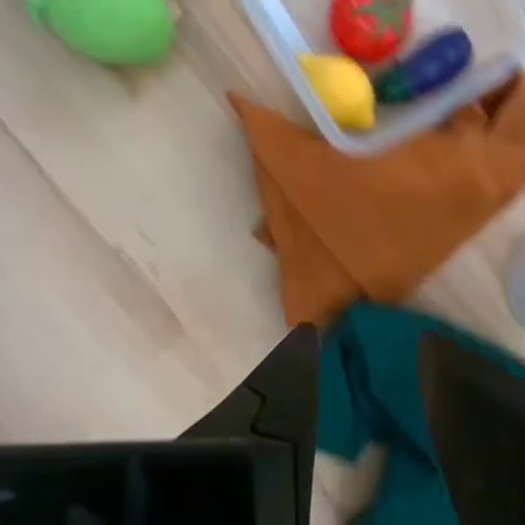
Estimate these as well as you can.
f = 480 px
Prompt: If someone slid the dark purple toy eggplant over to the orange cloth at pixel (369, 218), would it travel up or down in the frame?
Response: down

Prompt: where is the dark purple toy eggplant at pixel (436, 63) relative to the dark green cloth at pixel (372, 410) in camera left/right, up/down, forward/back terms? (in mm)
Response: right 43 mm; up 228 mm; forward 5 mm

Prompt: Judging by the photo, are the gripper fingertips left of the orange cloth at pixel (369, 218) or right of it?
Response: left

